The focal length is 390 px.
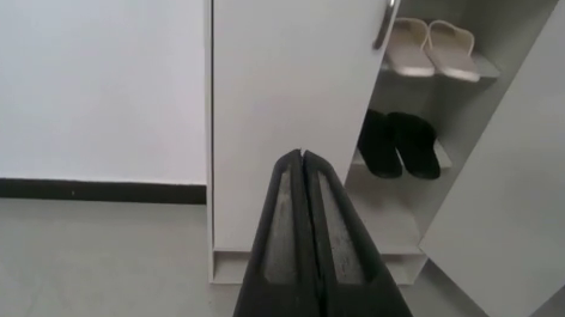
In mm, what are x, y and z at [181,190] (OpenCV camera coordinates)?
(-199, 64, 758)

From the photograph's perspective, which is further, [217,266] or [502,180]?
[217,266]

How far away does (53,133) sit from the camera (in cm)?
66.1

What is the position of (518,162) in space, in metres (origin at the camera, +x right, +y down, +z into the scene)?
(0.282, 0.005, 0.475)

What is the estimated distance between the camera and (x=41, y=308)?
23.08 inches

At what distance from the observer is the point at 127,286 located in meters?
0.633

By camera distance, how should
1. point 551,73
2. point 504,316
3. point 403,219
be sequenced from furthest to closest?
point 403,219 > point 504,316 > point 551,73

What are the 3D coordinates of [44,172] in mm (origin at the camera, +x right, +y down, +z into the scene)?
(-443, 27, 712)

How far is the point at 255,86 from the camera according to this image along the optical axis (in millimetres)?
413

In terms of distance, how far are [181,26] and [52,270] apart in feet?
1.498

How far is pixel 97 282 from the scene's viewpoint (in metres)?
0.630

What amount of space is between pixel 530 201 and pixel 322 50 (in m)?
0.312

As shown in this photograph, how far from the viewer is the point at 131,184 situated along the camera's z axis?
29.00 inches

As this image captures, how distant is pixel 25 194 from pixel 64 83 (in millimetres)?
269

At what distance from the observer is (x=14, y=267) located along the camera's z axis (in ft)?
2.081

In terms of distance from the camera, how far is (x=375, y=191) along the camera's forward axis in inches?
28.86

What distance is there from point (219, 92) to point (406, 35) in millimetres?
251

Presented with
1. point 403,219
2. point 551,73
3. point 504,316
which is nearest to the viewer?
point 551,73

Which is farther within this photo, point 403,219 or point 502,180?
point 403,219

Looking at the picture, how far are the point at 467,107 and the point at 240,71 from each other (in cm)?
34.0

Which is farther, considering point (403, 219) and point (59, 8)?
point (403, 219)

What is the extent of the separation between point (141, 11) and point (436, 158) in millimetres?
467

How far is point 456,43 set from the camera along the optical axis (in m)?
0.502
